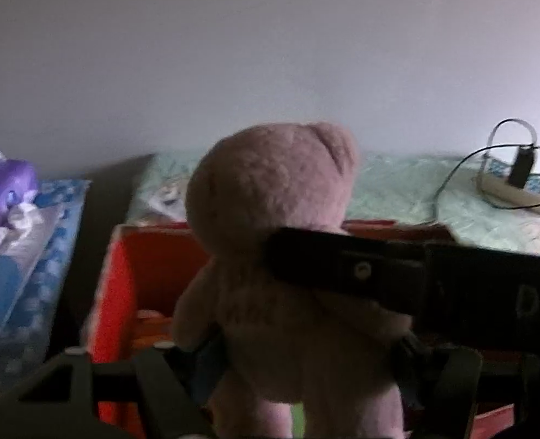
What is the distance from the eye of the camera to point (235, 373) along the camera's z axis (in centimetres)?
12.6

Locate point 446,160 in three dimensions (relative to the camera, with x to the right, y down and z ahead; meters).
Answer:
(0.346, -0.119, 0.746)

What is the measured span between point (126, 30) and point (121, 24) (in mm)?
13

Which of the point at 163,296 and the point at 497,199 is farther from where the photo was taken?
the point at 497,199

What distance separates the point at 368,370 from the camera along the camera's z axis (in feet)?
0.357

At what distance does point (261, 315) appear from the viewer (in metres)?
0.119

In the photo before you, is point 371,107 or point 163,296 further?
point 371,107

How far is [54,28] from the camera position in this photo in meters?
0.547

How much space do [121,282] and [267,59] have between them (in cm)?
45.7

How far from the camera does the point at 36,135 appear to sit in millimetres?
649

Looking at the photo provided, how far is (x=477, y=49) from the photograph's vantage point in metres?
0.627

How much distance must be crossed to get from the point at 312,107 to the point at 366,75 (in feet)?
0.357

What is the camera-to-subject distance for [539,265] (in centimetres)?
6.1

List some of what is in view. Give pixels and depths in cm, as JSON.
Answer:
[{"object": "pink teddy bear", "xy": [281, 215], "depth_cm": 11.9}, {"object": "green bedsheet", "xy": [412, 193], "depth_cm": 63.4}, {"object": "power strip", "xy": [519, 185], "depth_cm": 61.6}, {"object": "purple tissue pack", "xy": [4, 193], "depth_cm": 48.3}, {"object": "red cardboard box", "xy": [121, 281], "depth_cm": 30.3}]

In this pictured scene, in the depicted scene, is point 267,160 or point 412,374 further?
point 267,160

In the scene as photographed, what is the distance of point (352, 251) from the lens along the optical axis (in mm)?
102

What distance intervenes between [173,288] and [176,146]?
1.321 feet

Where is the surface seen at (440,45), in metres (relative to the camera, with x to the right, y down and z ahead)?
(0.290, -0.308, 0.622)
